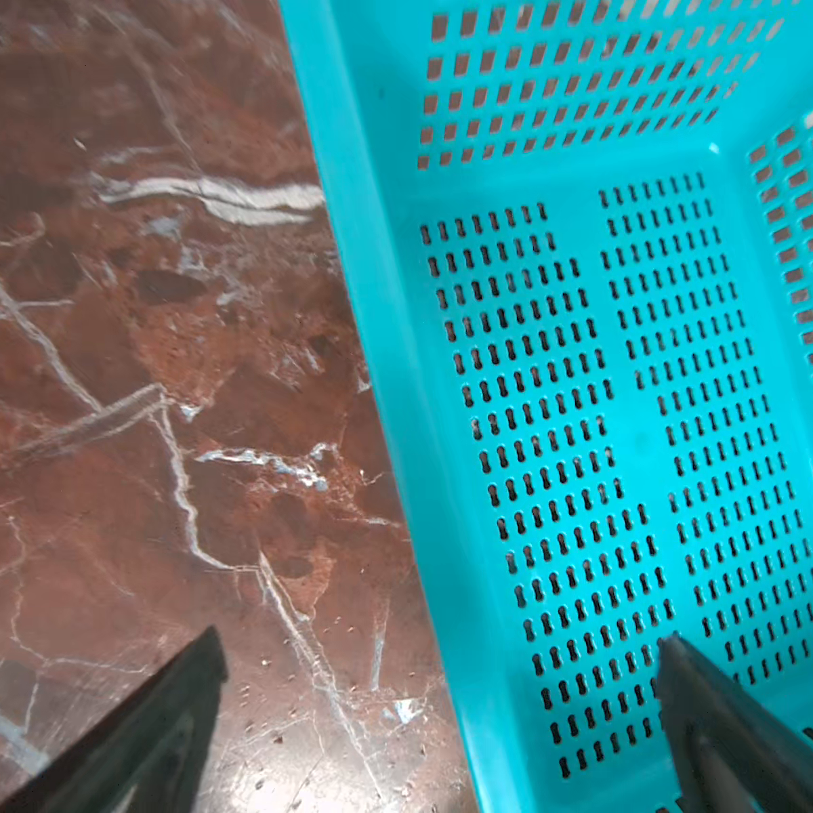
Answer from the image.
Question: Tell me the up/down offset of the teal basket located at (713,235) relative to the end effector's line of sight in the wrist image. Give it in centimeters.
Answer: up by 5.3 cm

Question: The teal basket located at (713,235), left of the hand or right of it?
Answer: right

Question: How far is the teal basket located at (713,235) from me, looking through this camera (centimeters)?
Answer: 25.3 cm

